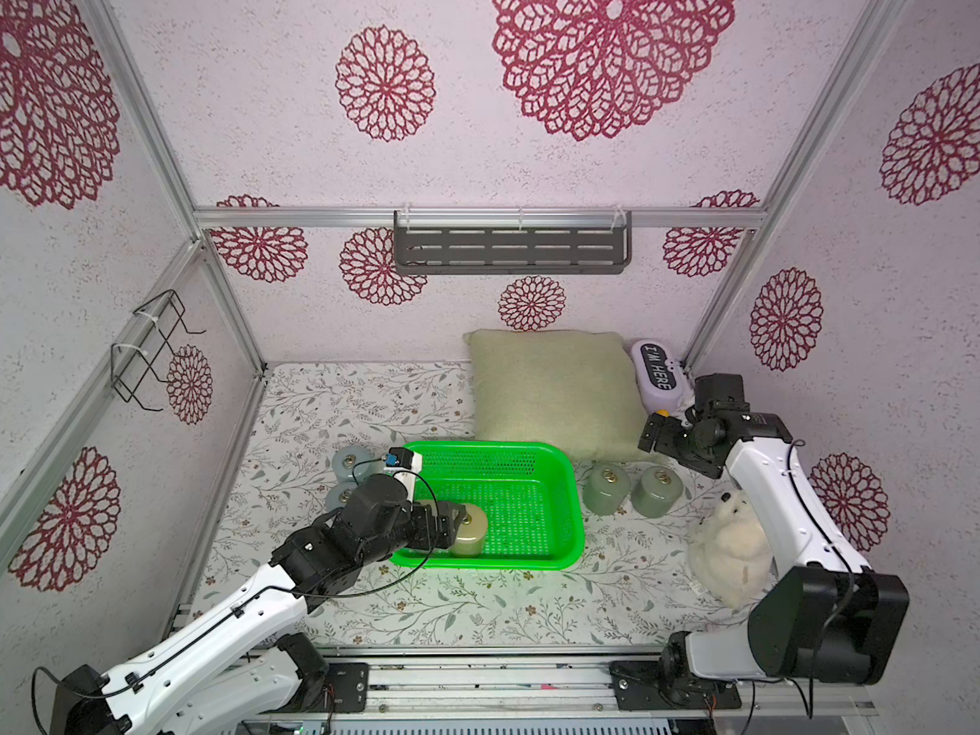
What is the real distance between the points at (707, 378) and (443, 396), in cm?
64.0
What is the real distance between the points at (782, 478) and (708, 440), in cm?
10.7
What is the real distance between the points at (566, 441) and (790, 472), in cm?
47.2
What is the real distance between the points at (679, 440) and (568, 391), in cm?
30.5
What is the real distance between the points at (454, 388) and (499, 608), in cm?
55.5
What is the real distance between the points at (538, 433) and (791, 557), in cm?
53.7
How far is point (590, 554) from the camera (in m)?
0.906
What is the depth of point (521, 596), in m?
0.858
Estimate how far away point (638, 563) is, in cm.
89.4
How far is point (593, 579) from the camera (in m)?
0.875
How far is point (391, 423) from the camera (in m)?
1.117
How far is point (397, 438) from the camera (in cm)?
108.7
